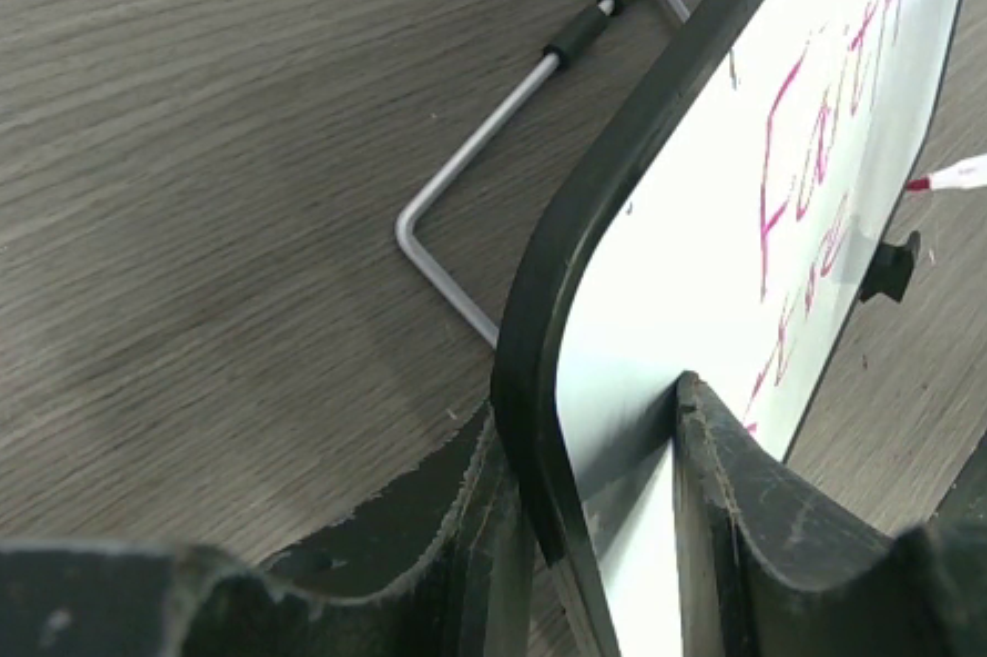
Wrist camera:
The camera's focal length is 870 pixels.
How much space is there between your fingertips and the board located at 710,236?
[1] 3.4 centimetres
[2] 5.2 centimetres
1

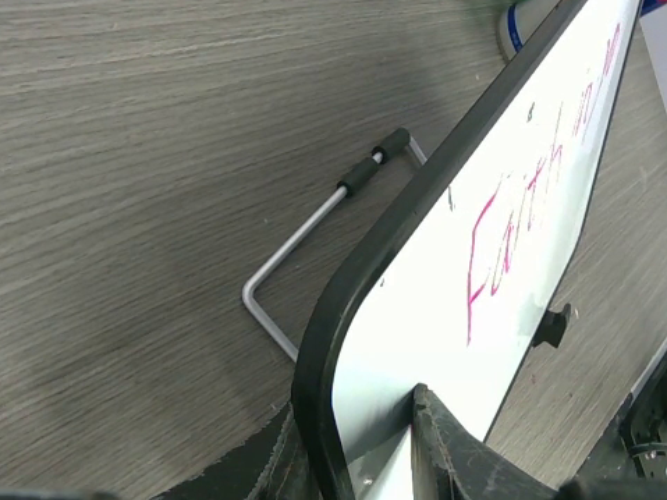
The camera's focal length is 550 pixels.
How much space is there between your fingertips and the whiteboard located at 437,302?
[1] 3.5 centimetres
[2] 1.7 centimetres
1

